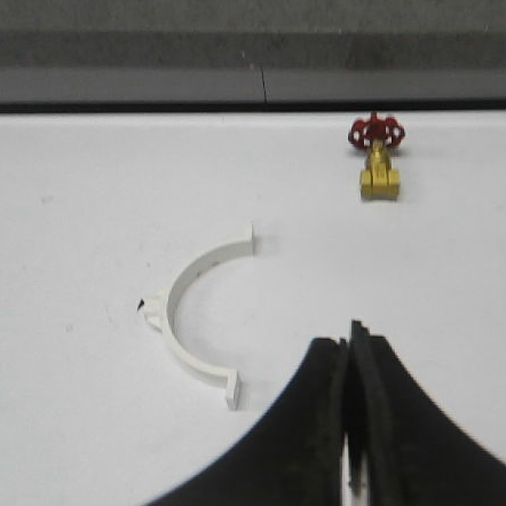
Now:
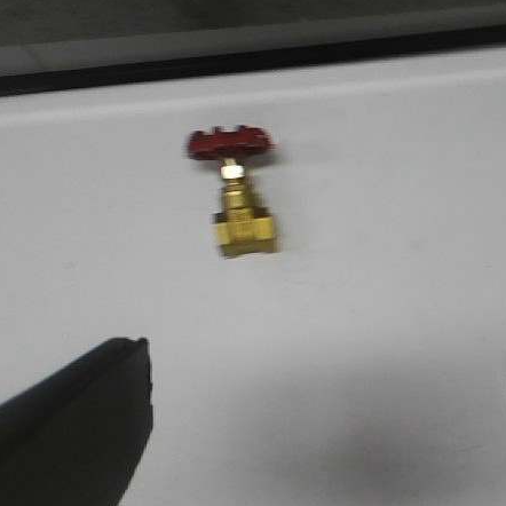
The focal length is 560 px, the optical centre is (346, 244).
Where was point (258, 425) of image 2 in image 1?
[378, 300]
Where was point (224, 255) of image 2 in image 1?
[362, 200]
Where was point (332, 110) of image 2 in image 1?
[442, 131]
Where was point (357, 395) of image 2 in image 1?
[454, 292]
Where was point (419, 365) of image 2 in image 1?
[502, 279]
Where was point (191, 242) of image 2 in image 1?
[341, 191]
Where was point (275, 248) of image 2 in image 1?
[398, 200]
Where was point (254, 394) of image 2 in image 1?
[377, 282]
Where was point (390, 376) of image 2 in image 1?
[480, 283]
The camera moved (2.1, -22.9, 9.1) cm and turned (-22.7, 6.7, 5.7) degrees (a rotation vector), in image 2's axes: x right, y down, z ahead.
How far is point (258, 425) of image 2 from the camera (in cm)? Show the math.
Same point in image 1: (378, 300)
Lens distortion: small
Without the rotation = (378, 300) rotated by (22.7, -6.7, -5.7) degrees = (306, 73)
Shift in y = 73 − 425 = -352 px
Pixels from centre = 73 − 244 = -171 px
Depth = (focal length × move down − pixels from centre × move ahead) ÷ shift = (560 × (-22.9) − (-171) × 9.1) ÷ (-352) = (-12824 − (-1556.1)) ÷ (-352) = -11267.9 ÷ (-352) = 32.0 cm
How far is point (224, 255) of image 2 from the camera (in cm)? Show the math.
Same point in image 1: (362, 200)
Lens distortion: small
Without the rotation = (362, 200) rotated by (22.7, -6.7, -5.7) degrees = (276, -42)
Shift in y = -42 − 255 = -297 px
Pixels from centre = -42 − 244 = -286 px
Depth = (focal length × move down − pixels from centre × move ahead) ÷ shift = (560 × (-22.9) − (-286) × 9.1) ÷ (-297) = (-12824 − (-2602.6)) ÷ (-297) = -10221.4 ÷ (-297) = 34.4 cm
